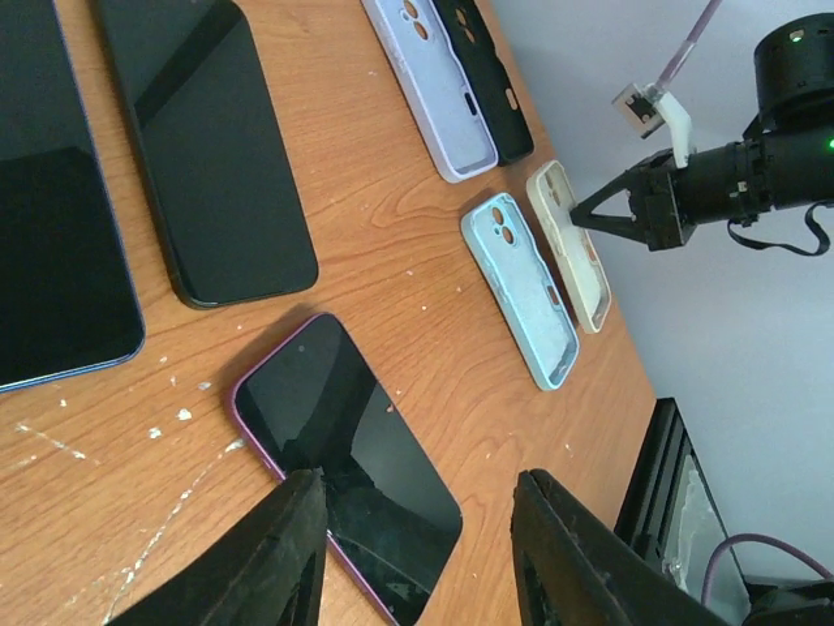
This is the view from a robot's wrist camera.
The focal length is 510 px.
Could you work out the full three-part move from my fingertips to the black case @ x=473, y=44?
Right 0.046 m / up 0.100 m / forward 0.420 m

Would a 0.7 m advance of the TCP along its approach vector fall short of the light blue case @ x=497, y=234?
No

Is the light blue case @ x=497, y=234 positioned to the left or right of the gripper in this frame?
Right

